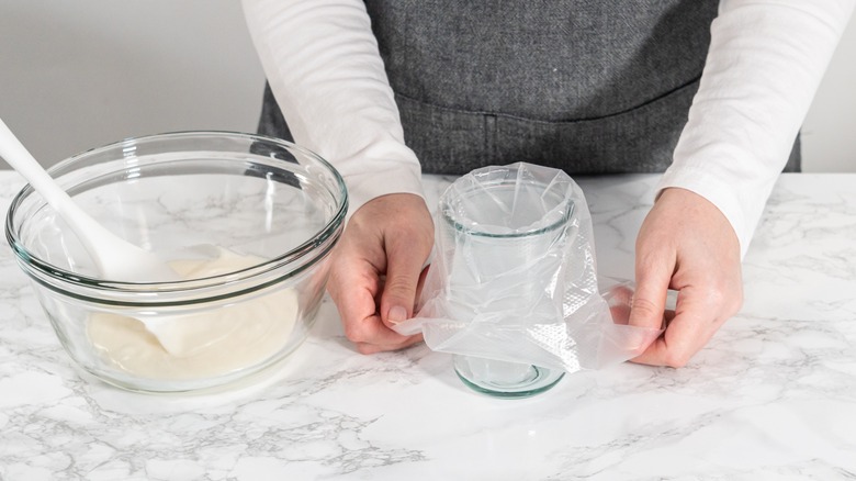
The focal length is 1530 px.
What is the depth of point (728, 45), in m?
1.147
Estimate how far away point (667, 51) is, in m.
1.293
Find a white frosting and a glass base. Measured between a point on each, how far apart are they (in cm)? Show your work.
White frosting: at (200, 331), depth ≈ 97.4 cm
Glass base: at (505, 377), depth ≈ 99.8 cm
Gap in the image plane ≈ 19.8 cm
Depth gap = 99.8 - 97.4 = 2.4 cm
Total distance = √(gap in the image plane² + depth gap²) = √(19.8² + 2.4²) = 19.9 cm
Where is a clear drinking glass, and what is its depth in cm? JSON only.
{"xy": [504, 273], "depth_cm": 95.3}
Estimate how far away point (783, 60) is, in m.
1.120
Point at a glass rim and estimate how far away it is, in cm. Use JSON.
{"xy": [494, 235], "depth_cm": 93.3}
